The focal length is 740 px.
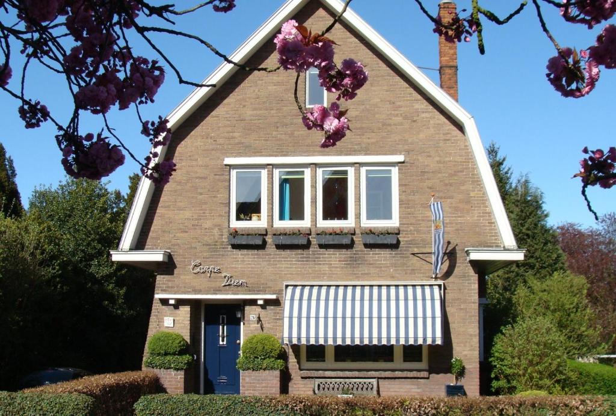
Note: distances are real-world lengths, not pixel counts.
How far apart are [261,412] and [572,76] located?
9460 millimetres

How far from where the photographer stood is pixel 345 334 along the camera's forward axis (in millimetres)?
14992

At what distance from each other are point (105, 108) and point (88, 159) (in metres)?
0.38

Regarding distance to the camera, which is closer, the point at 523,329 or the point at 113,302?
the point at 523,329

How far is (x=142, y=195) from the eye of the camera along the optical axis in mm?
15953

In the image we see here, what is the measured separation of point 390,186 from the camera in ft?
52.2

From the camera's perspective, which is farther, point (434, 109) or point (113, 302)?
point (113, 302)

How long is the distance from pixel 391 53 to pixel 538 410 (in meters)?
7.74

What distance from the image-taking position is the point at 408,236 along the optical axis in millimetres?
15625

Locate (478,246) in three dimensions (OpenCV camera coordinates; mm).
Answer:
(3523, 789, 15383)

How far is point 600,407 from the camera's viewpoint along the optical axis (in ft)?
39.3

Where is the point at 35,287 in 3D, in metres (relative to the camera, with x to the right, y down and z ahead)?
(-7.01, 2.05, 19.17)

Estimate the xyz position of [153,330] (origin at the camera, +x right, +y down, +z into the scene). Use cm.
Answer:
(-330, 263, 1593)

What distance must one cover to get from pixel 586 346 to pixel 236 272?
13900mm

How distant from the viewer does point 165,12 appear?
511 centimetres

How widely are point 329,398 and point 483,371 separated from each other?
5744 mm

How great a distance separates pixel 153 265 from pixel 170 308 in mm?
1145

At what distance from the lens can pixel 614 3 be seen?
159 inches

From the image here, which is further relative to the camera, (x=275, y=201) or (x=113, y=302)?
(x=113, y=302)

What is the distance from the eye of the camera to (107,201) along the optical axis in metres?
29.0

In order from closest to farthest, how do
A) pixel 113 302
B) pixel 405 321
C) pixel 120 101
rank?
1. pixel 120 101
2. pixel 405 321
3. pixel 113 302

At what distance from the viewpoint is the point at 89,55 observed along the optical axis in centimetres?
555

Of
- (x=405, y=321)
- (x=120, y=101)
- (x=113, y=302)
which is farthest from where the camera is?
(x=113, y=302)
